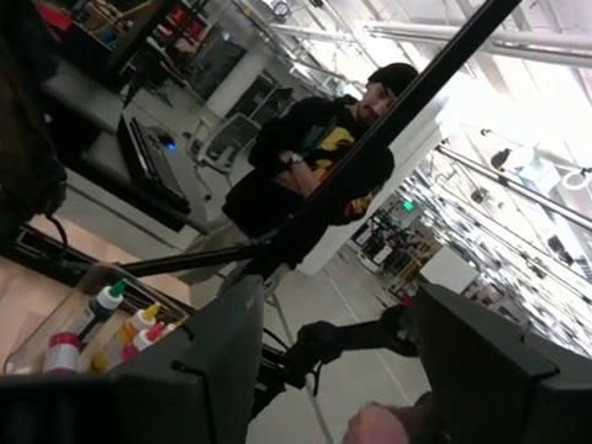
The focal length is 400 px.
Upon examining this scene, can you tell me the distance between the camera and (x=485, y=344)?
0.070 meters

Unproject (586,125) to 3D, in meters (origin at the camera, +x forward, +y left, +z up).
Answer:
(3.334, -2.493, 0.831)

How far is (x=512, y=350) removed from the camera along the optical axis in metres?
0.066

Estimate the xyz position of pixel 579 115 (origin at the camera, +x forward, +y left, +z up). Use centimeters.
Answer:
(330.6, -240.7, 90.7)

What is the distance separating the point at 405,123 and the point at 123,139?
2.495 feet

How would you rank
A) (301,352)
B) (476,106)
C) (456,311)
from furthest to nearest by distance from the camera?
(476,106) → (301,352) → (456,311)

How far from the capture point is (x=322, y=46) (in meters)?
4.835

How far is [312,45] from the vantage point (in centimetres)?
484.6

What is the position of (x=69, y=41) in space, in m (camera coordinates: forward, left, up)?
(1.004, 0.562, 0.449)

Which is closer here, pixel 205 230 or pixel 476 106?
pixel 205 230

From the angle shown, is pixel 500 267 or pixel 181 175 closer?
pixel 181 175

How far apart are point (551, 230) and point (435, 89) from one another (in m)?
4.934

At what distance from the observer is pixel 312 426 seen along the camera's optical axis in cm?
245.2

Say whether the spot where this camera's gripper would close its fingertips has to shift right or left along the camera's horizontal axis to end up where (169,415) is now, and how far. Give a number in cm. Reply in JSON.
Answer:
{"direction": "left", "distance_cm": 2.6}

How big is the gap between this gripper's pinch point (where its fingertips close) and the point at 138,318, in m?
0.469

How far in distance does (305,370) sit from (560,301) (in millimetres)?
5081

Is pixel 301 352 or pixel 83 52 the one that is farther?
pixel 83 52

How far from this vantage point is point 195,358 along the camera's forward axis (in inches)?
2.43

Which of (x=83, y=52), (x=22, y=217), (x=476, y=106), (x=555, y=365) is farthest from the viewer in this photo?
(x=476, y=106)

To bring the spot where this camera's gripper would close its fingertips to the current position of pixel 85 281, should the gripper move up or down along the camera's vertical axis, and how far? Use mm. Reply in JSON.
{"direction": "down", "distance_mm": 57}

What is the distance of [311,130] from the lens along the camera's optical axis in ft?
4.855

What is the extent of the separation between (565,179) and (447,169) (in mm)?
1327

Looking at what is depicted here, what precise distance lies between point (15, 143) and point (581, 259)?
5597mm

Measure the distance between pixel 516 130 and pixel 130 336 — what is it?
4564 millimetres

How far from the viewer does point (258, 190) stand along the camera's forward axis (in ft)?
5.077

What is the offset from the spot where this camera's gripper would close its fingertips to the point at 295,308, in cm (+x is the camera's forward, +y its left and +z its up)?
(367.4, 1.5, -80.3)

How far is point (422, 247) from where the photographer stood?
5.186 m
